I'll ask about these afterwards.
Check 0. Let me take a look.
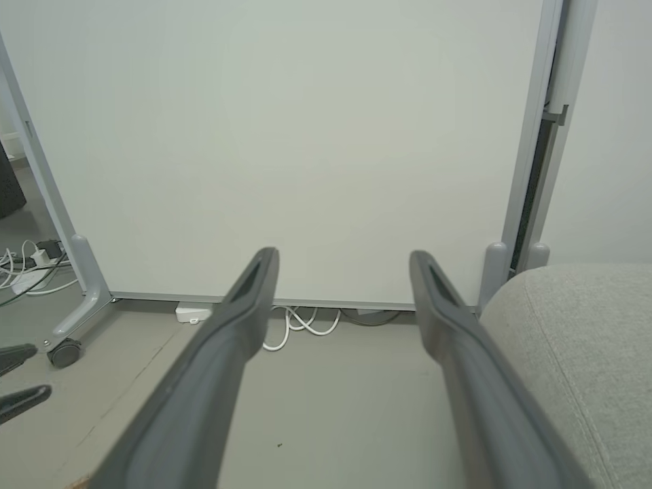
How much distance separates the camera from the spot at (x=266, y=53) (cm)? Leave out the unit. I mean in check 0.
56.8
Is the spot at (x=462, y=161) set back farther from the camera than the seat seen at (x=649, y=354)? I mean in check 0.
Yes.
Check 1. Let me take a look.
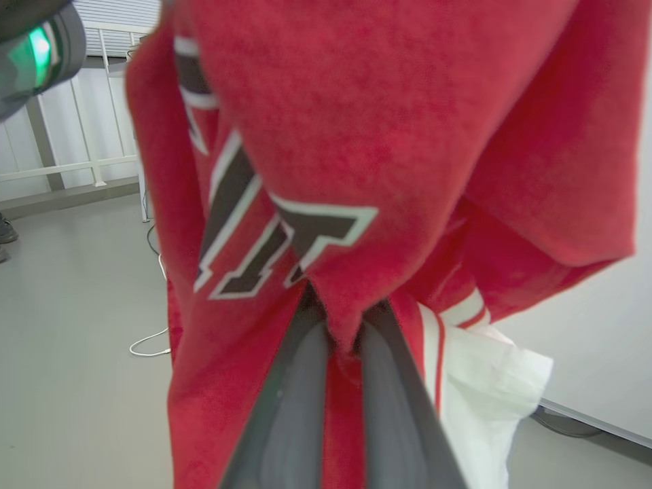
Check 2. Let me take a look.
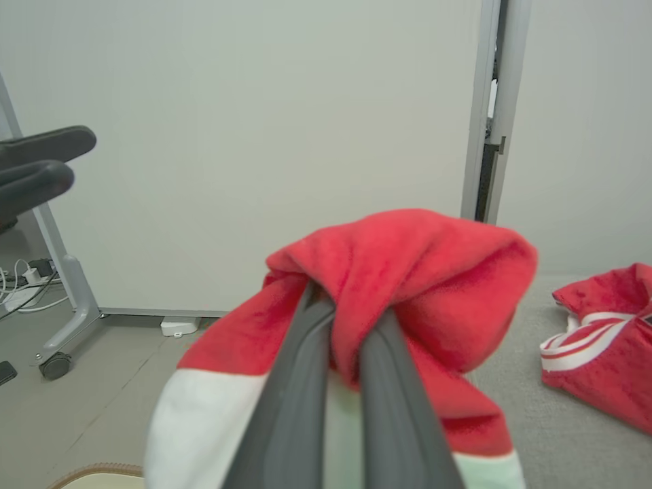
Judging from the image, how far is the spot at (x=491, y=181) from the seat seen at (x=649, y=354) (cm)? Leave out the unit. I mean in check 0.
41.7
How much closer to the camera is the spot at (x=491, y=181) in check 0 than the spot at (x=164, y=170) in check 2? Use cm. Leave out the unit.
14.3
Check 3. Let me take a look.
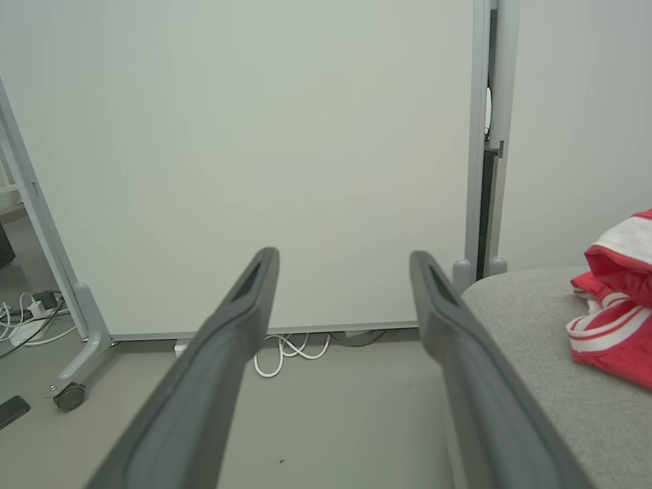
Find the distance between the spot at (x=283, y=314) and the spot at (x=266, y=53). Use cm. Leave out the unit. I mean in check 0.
60.4
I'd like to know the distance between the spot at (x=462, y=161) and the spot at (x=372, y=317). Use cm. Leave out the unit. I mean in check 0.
43.6
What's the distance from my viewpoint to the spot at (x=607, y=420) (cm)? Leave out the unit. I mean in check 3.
23.8
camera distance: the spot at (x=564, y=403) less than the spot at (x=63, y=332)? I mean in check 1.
Yes.
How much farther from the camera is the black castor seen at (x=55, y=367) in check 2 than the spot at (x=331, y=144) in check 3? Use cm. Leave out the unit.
13.8
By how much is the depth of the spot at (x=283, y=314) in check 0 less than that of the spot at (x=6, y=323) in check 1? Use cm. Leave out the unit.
14.4
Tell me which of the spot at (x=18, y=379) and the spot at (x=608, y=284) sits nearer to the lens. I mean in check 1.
spot at (x=608, y=284)
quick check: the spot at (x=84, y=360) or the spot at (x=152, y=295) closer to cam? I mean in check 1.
spot at (x=84, y=360)
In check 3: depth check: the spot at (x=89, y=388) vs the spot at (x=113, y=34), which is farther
spot at (x=89, y=388)
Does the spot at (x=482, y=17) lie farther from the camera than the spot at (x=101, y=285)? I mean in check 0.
No.
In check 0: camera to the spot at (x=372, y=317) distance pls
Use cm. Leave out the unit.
83.3
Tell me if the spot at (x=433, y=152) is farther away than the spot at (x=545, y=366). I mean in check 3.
Yes.
